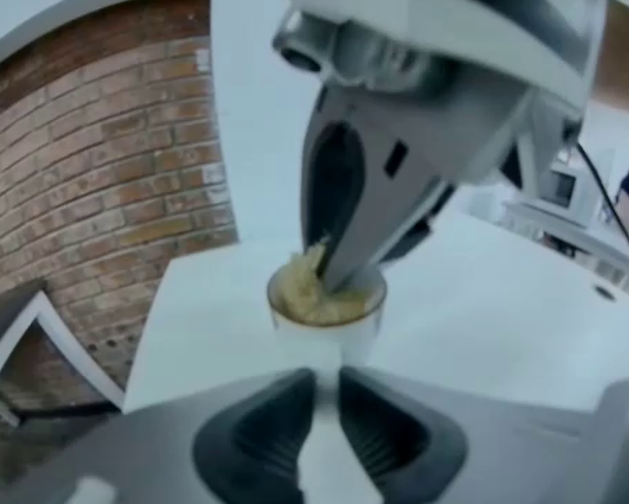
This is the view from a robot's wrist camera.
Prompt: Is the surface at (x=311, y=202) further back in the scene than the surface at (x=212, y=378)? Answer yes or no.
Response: no

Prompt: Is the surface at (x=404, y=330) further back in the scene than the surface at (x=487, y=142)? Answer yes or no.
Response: yes

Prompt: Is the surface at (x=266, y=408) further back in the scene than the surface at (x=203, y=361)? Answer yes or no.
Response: no

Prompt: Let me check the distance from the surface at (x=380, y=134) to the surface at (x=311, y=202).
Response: ~2.6 inches

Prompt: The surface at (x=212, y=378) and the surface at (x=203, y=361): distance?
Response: I get 0.9 inches.

